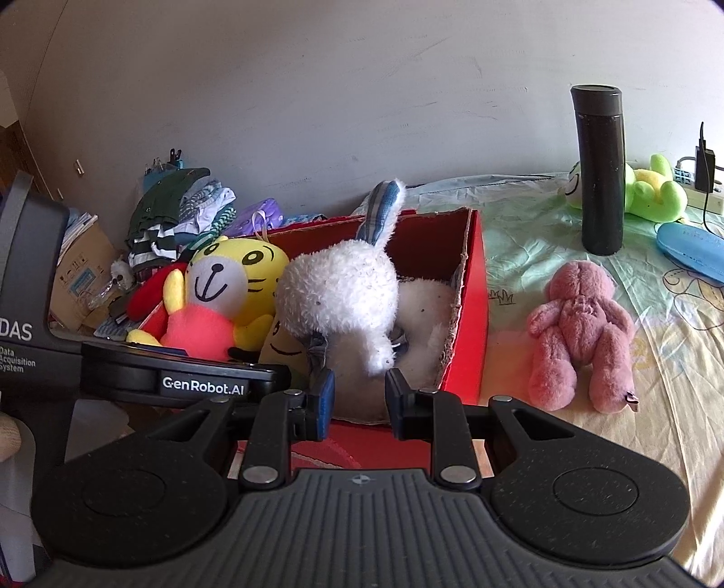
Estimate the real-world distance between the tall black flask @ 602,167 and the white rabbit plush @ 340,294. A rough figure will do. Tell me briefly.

Around 33 cm, point to point.

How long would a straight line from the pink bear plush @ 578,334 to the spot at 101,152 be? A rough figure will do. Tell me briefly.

approx 162 cm

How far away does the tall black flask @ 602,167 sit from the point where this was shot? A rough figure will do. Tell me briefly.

The tall black flask @ 602,167 sits about 29 cm away.

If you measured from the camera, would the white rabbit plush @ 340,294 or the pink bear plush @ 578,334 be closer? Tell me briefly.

The white rabbit plush sits closer.

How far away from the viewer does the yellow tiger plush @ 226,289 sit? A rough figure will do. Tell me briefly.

It's 28 cm away.

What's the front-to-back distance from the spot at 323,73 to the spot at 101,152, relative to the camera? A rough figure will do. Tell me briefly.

Around 43 cm deeper.

